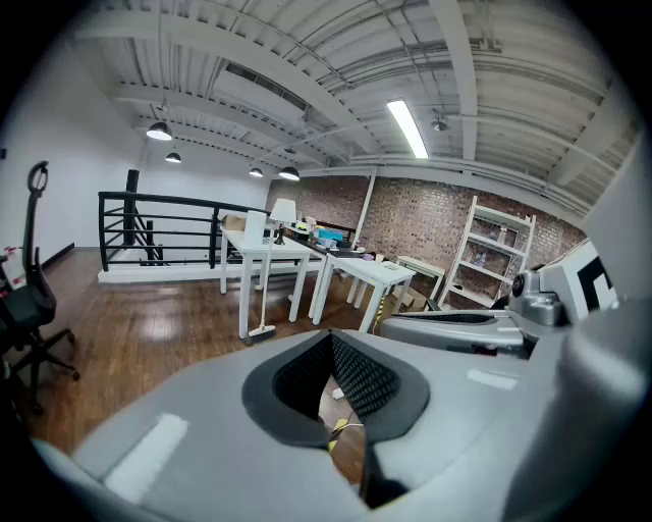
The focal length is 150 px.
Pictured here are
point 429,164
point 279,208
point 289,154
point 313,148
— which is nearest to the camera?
point 279,208

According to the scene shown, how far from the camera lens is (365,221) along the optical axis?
11.805 feet

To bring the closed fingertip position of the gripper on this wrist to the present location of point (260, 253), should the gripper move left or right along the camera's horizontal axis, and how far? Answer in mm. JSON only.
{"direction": "left", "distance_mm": 446}

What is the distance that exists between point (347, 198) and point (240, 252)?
3592mm

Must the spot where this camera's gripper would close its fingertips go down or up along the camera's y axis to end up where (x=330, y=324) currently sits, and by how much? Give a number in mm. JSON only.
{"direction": "down", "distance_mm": 663}

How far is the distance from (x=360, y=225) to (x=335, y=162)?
2311 millimetres

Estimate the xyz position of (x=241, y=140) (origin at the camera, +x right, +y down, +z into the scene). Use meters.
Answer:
(-2.626, -3.641, 3.719)

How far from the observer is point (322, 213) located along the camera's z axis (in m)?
4.586

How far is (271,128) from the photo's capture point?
2.834m

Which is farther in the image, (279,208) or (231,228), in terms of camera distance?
(231,228)

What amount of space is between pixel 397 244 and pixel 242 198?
19.633 ft

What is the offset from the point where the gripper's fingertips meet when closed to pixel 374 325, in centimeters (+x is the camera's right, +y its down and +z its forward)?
(53.5, 72.6, 151.5)

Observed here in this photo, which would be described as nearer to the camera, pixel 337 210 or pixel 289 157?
pixel 337 210

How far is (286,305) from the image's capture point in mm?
1706

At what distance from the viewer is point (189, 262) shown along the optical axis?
5.149 feet

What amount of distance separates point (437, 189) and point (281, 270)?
3322mm

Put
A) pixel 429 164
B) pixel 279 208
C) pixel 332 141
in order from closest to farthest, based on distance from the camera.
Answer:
pixel 279 208
pixel 429 164
pixel 332 141

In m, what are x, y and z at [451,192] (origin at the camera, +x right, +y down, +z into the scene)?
(2.370, -1.239, 2.309)

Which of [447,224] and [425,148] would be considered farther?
[447,224]

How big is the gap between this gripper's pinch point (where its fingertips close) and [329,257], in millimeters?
1220

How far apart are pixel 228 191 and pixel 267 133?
3.427 m

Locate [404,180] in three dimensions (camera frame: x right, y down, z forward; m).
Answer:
(1.694, -1.660, 2.922)

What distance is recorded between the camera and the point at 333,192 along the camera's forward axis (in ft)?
14.020

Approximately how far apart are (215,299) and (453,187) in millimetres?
4109

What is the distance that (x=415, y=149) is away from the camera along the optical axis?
1.745m

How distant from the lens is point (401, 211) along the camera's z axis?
3014 millimetres

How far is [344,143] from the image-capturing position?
123.22 inches
